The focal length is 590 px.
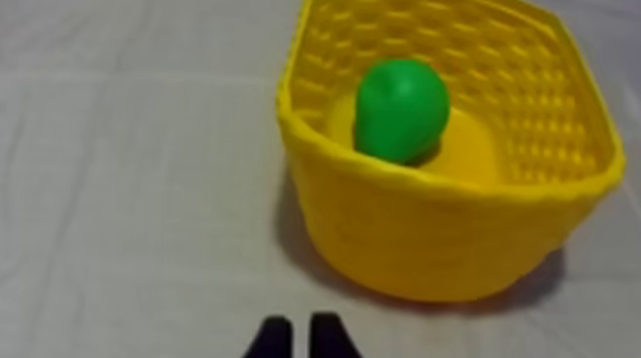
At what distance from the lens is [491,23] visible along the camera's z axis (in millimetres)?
404

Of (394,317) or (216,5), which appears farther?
(216,5)

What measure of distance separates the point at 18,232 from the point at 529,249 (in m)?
0.280

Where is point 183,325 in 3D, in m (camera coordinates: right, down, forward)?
(-0.070, 0.074, 0.287)

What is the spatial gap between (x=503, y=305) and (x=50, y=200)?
0.275 m

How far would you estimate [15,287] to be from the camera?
0.936ft

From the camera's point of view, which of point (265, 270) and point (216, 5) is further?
point (216, 5)

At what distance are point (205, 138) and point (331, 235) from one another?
0.138 metres

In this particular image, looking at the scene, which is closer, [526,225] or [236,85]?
[526,225]

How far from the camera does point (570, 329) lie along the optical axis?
31.6cm

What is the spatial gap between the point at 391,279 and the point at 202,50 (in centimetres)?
26.1

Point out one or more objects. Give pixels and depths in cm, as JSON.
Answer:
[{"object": "yellow basket", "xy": [433, 237], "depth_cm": 26.3}]

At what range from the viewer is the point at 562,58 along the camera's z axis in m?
0.371

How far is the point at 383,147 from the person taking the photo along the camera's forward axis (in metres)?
0.358

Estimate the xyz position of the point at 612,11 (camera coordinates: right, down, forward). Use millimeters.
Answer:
(363, -212, 651)

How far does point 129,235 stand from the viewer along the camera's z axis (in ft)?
1.058

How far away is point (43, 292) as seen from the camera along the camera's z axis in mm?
287

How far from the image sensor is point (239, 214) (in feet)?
1.135
